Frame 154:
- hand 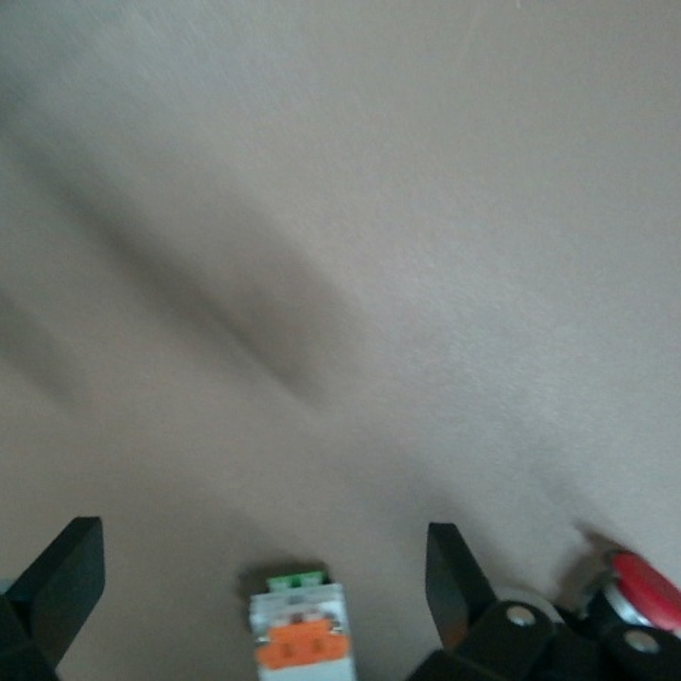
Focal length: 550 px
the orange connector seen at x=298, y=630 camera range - 21.4 centimetres
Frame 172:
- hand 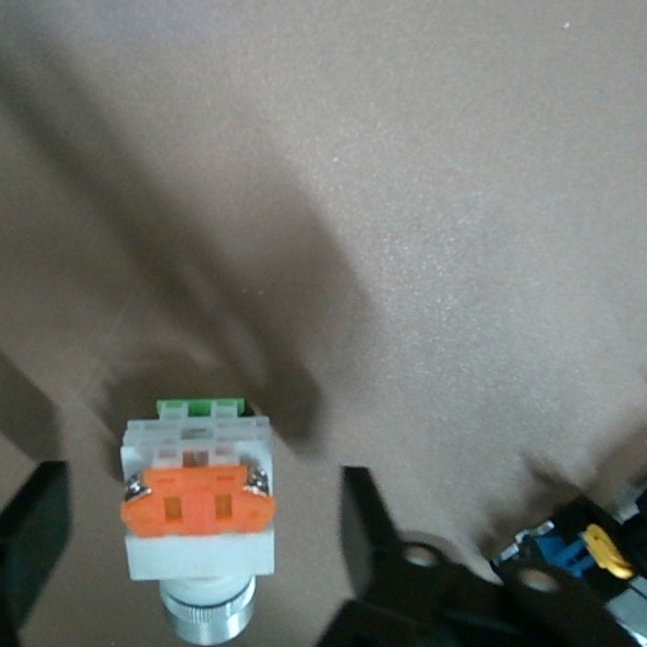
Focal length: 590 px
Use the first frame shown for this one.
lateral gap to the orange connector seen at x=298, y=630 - right: 0.9 centimetres
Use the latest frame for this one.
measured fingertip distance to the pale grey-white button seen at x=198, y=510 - 2.7 centimetres
